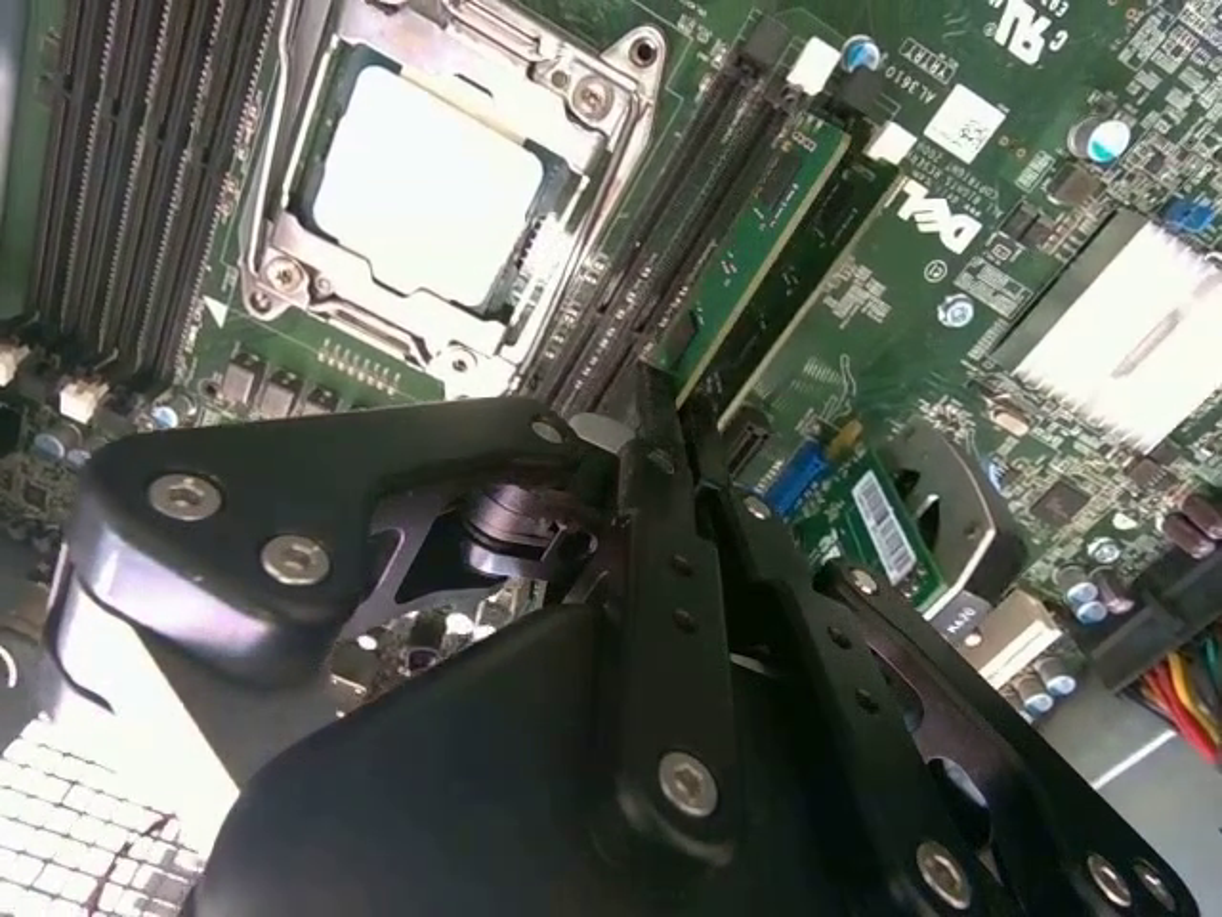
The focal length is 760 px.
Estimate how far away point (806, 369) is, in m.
0.190
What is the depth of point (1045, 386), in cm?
17.5
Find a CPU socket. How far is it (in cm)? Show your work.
Pixel: (468, 144)
Edge pixels: (298, 106), (598, 232)
Size in the image = √((598 − 298)² + (232 − 106)²) = 325 px
Physical size ≈ 7.0 cm
Distance from the camera = focal length × physical size / size in the image = 760 × 7.0 / 325 = 16.4 cm
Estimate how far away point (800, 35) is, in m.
0.139
